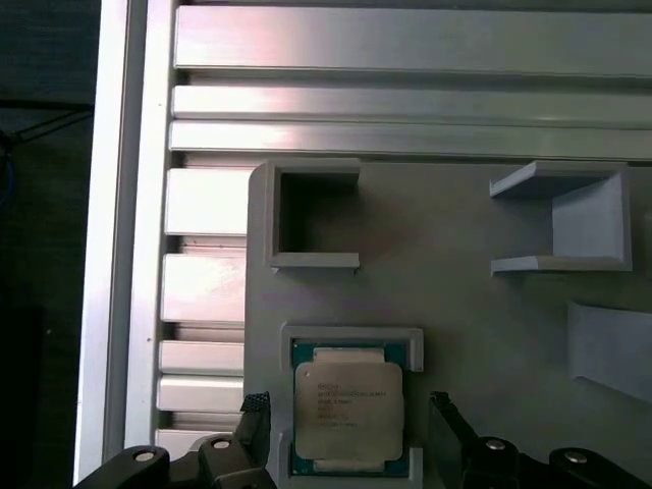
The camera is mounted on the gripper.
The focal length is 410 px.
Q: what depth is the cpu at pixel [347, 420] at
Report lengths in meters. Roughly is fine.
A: around 0.16 m
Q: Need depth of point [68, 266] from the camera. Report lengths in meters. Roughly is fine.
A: around 1.03 m
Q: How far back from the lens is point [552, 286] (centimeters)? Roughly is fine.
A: around 18 cm
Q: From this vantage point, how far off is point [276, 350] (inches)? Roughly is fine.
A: around 7 in
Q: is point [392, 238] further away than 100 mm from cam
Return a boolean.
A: true
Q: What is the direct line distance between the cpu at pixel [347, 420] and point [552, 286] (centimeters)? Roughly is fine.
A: around 11 cm
